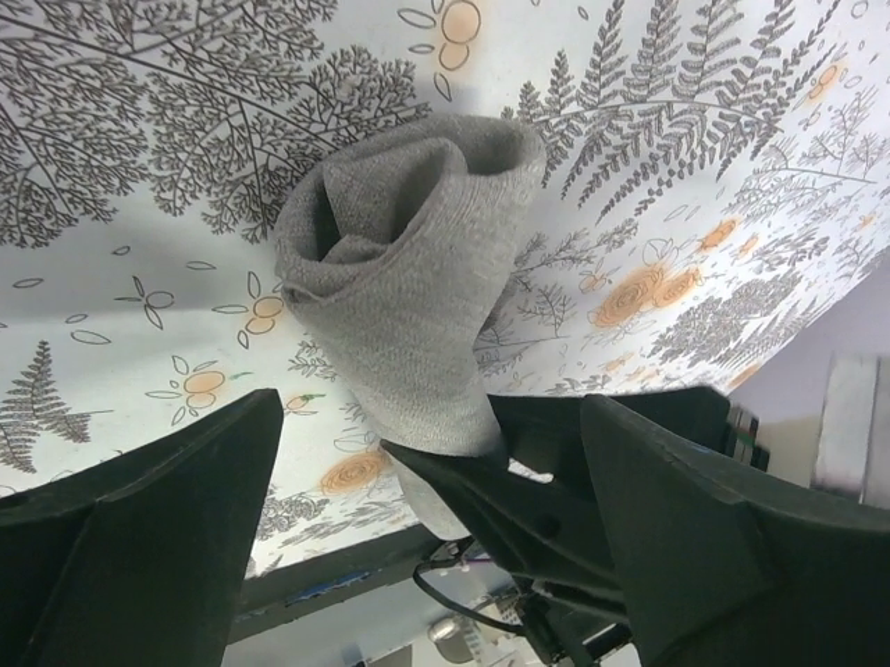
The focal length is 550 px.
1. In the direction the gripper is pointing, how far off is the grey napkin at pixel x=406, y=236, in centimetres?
1.0
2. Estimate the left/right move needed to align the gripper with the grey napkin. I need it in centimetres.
left 0.5
